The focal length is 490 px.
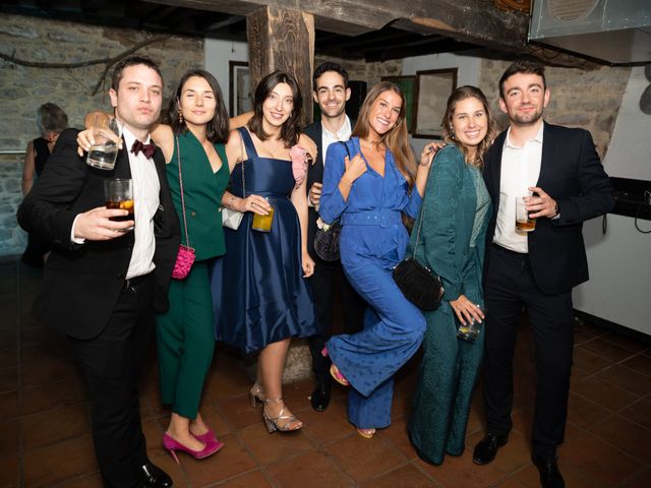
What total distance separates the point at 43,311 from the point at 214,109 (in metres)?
1.15

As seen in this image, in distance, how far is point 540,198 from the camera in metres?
2.14

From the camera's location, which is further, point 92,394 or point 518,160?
point 518,160

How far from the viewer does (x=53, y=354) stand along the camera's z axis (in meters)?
3.72

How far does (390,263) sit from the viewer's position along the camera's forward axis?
2545 mm

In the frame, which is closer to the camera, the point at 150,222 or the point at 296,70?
the point at 150,222

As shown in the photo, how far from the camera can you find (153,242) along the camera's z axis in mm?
2031

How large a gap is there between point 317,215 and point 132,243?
4.25 ft

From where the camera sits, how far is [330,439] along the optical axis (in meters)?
2.74

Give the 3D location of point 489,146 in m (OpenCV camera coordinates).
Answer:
(0.86, -0.51, 2.53)

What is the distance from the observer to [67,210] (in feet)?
5.53

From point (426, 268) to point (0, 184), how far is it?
6128mm

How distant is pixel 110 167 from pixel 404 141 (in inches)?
62.6

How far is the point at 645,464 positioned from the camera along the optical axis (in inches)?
103

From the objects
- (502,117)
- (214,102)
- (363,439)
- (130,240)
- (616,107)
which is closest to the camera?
(130,240)

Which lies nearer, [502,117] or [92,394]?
[92,394]

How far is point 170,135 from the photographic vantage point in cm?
227

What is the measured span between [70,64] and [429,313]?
19.7ft

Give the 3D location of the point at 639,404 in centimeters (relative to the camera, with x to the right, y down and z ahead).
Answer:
(209, 107, 324)

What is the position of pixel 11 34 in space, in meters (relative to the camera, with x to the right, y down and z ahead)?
(-3.80, -2.54, 5.87)

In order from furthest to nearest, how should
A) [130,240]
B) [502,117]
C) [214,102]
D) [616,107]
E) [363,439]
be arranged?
[502,117] > [616,107] > [363,439] > [214,102] > [130,240]

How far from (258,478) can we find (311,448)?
36cm

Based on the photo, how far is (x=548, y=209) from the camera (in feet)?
7.18
